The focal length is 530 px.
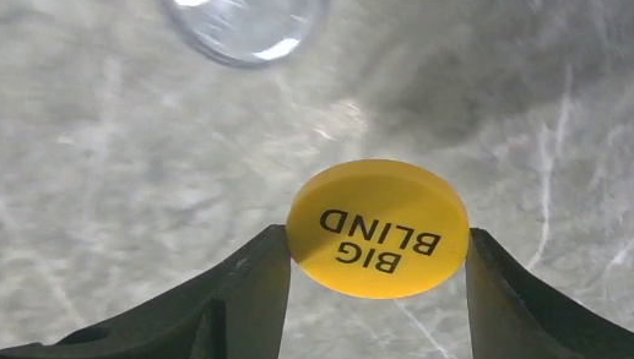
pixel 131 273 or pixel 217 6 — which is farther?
pixel 131 273

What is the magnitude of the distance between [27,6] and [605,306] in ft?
0.789

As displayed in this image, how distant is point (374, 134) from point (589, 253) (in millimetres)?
95

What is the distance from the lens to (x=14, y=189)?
0.244m

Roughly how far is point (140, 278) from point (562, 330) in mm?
222

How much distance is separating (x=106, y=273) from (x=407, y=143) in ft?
0.530

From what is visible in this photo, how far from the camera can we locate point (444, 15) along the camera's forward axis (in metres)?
0.155

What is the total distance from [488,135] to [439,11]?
46 mm

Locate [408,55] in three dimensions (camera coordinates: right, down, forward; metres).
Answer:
(0.029, -0.039, 0.165)

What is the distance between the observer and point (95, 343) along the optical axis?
2.78 inches

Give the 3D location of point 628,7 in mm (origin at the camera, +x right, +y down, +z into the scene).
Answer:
(89, -49, 140)

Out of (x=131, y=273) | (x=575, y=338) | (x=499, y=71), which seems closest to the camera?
(x=575, y=338)

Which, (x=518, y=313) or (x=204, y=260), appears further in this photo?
(x=204, y=260)

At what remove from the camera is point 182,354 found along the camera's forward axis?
0.238ft

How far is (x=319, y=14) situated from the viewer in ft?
0.540

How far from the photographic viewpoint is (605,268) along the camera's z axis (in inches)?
7.65

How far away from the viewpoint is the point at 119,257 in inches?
10.04

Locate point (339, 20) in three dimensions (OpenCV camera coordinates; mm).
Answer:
(7, -49, 164)

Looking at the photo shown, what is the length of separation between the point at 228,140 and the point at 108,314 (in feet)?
0.442

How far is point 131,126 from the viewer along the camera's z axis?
0.686ft

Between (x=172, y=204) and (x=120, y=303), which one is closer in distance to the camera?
(x=172, y=204)

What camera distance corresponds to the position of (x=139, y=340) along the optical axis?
0.073m

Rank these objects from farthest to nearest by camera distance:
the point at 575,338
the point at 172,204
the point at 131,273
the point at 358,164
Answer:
the point at 131,273
the point at 172,204
the point at 358,164
the point at 575,338
